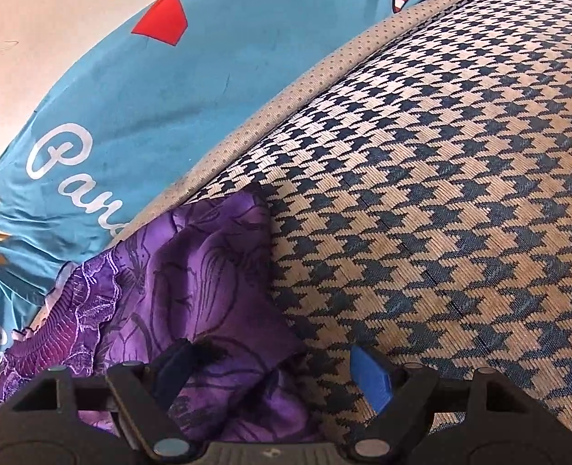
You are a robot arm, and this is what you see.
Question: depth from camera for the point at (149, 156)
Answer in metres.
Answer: 0.325 m.

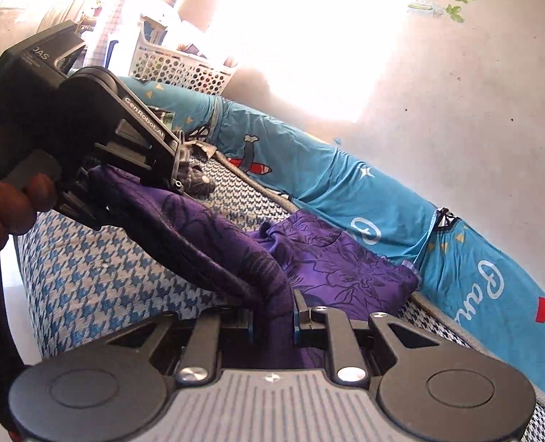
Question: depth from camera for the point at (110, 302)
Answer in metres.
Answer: 0.224 m.

